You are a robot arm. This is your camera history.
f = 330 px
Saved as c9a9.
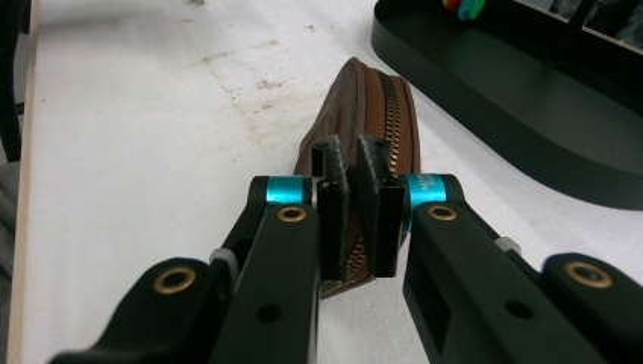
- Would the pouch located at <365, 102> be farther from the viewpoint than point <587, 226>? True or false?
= False
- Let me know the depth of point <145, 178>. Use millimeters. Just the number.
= 210
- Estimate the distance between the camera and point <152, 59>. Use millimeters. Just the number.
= 308
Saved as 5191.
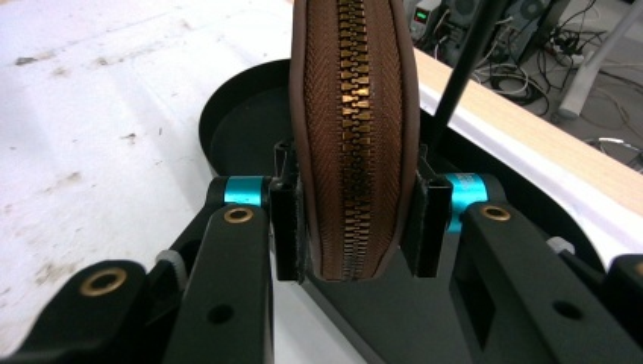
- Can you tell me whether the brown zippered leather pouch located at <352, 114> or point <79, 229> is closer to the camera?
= brown zippered leather pouch located at <352, 114>
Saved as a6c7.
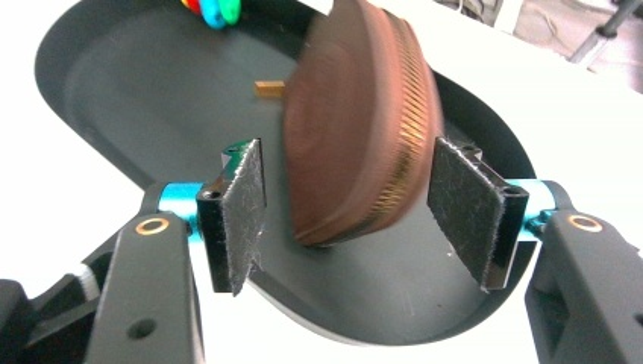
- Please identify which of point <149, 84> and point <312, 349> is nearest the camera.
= point <312, 349>
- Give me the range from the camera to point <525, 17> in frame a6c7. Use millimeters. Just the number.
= 1344
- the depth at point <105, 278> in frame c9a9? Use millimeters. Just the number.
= 166
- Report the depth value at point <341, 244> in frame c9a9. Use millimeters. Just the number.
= 89
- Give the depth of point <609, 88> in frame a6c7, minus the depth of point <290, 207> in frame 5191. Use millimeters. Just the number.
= 157
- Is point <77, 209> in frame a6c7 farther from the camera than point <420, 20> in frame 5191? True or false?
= False
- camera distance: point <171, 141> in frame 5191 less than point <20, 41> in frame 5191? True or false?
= True
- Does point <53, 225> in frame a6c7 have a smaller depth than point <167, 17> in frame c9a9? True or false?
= True
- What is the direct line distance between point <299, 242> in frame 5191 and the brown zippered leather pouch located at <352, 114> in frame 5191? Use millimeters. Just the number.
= 36
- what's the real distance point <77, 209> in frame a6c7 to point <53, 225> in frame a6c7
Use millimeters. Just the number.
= 12
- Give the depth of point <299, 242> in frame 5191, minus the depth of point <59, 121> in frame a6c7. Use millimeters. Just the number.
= -107
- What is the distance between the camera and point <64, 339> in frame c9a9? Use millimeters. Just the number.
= 147
